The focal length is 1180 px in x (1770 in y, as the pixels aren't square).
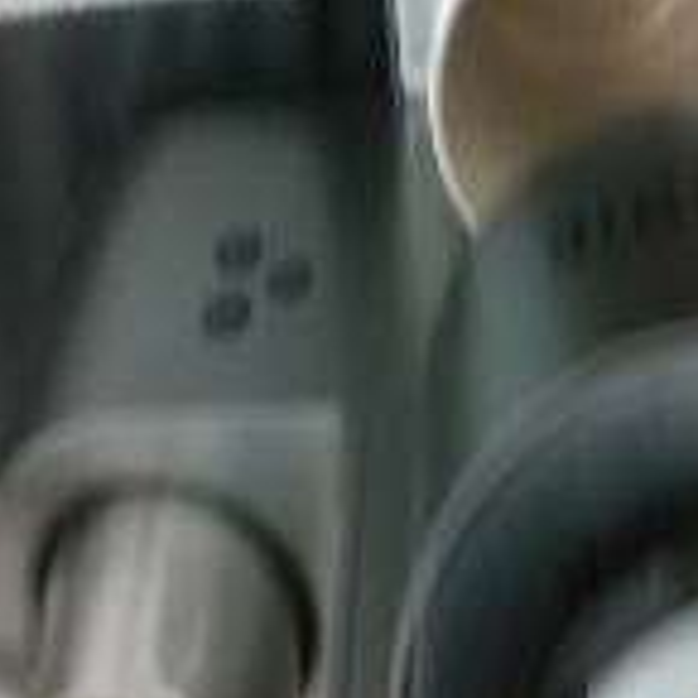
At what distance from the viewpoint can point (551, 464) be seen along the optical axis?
18.7 cm

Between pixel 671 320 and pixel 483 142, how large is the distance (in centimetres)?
17.8

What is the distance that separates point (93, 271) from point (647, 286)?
0.257 meters

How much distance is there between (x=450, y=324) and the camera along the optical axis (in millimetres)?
226

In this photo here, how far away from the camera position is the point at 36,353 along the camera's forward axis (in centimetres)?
40.4

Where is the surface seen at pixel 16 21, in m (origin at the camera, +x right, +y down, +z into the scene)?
(-0.128, -0.084, 0.461)

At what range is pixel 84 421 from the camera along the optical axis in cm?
36.5

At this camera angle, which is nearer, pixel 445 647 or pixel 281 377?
pixel 445 647

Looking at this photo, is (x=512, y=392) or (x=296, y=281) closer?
(x=512, y=392)

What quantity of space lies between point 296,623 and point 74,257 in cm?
12.0

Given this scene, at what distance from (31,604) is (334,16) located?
0.576 feet

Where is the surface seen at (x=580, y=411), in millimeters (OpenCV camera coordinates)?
(36, 7, 184)

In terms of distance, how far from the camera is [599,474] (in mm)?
185

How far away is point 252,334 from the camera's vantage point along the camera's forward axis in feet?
1.226

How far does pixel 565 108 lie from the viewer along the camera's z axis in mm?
390

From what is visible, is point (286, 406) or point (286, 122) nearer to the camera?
point (286, 406)

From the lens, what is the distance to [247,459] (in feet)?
1.193

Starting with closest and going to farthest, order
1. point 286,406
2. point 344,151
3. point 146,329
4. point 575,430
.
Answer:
point 575,430 → point 286,406 → point 146,329 → point 344,151

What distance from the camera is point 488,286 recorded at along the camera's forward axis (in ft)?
0.714

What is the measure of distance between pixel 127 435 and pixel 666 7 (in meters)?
0.198

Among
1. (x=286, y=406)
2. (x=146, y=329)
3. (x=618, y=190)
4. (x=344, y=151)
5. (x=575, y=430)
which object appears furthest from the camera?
(x=344, y=151)

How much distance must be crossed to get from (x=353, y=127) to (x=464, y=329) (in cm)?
21.6

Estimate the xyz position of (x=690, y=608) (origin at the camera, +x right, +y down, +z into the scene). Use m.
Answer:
(0.052, 0.026, 0.179)
